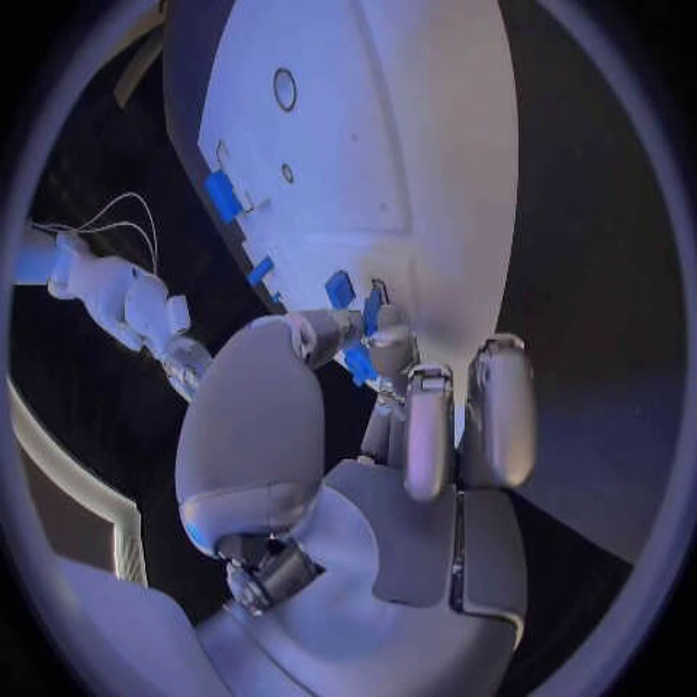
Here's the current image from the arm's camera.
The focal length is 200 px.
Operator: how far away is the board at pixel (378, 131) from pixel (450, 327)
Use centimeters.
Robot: about 9.9cm
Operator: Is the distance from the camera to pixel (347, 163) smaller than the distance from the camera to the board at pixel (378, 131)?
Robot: no
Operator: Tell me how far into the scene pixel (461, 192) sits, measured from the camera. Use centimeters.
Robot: about 6.7cm
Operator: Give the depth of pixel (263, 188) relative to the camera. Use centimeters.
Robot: about 16.2cm
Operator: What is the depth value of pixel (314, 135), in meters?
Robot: about 0.087m
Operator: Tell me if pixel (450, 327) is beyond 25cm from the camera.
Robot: no
